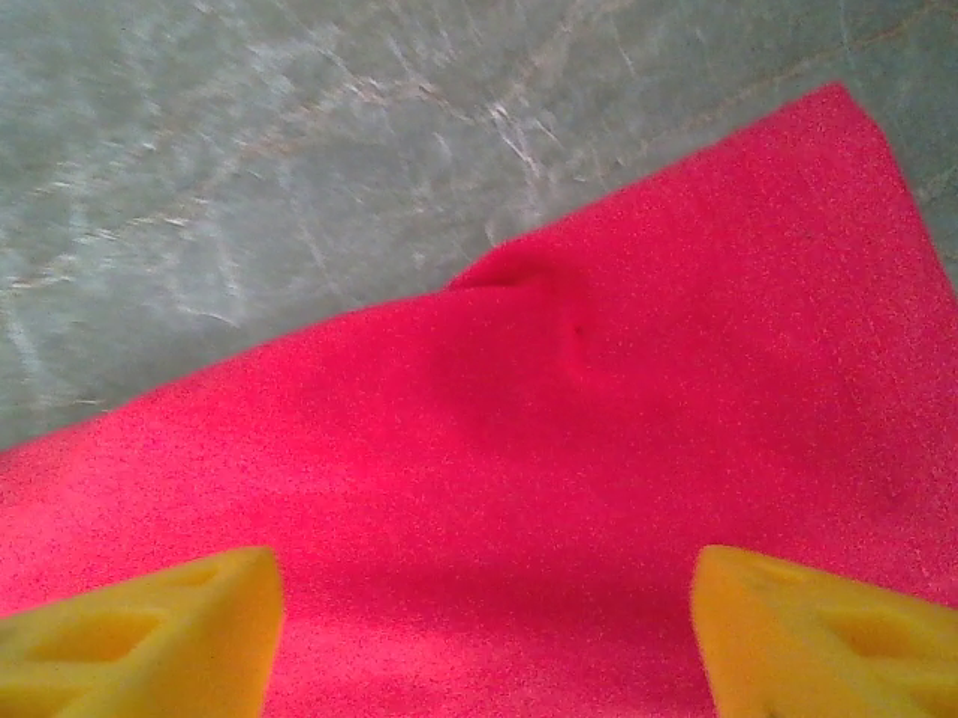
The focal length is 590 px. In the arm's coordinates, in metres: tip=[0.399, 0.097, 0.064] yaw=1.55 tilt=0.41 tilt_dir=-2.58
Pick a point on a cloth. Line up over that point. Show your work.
Cloth: pixel (487, 470)
Where the gripper would land: (519, 510)
Offset right in the picture ≈ -0.007 m
Offset up in the picture ≈ 0.008 m
Picture right, in the arm's axes = (cos(yaw), sin(yaw)) = (cos(1.55), sin(1.55)) = (0.021, 1.000)
Picture up, in the arm's axes = (-sin(yaw), cos(yaw)) = (-1.000, 0.021)
Move = offset right * picture right + offset up * picture up = -0.007 * (0.021, 1.000) + 0.008 * (-1.000, 0.021) = (-0.008, -0.007) m
Goal = tip + move = (0.399, 0.097) + (-0.008, -0.007) = (0.391, 0.090) m
Distance to move = sqrt((-0.008)^2 + (-0.007)^2) = 0.011 m
Already lined up (within 0.02 m)? 0.011 < 0.02, so yes
